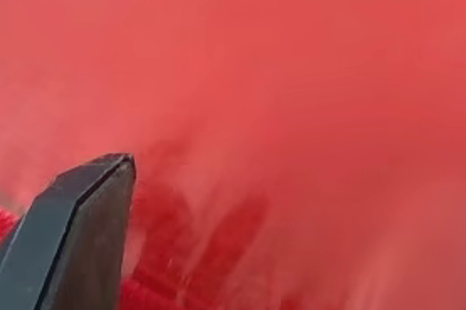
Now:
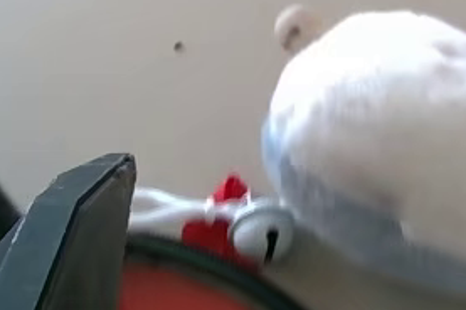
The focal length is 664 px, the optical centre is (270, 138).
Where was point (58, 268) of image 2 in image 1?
on the gripper
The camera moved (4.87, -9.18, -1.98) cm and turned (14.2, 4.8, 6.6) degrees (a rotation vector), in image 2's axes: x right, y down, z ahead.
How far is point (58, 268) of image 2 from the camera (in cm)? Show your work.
In image 1: it moves with the camera, so can't triangulate
Depth by eye ≈ 8.7 cm
